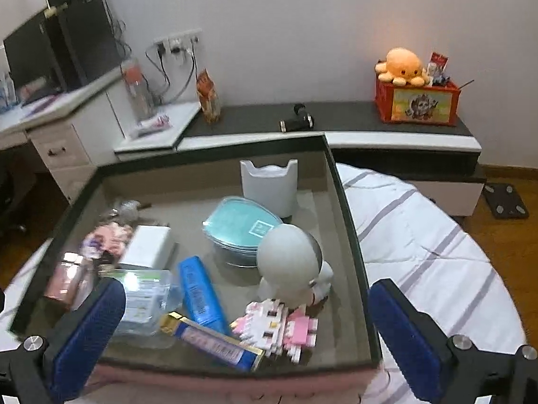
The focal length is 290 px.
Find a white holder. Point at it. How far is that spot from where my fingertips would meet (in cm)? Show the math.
Where the fingertips would meet: at (247, 279), depth: about 12.9 cm
White holder: at (272, 185), depth: about 26.4 cm
Ahead = object depth - fingertip depth = 26.4 - 12.9 = 13.5 cm
Right of the fingertips: about 2.4 cm
Down from the fingertips: about -4.9 cm
Straight-line distance = sqrt(ahead^2 + right^2 + down^2) = sqrt(13.5^2 + 2.4^2 + (-4.9)^2) = 14.6 cm
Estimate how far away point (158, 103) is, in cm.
138.3
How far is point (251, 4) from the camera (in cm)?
100.0
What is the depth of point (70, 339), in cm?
6.7
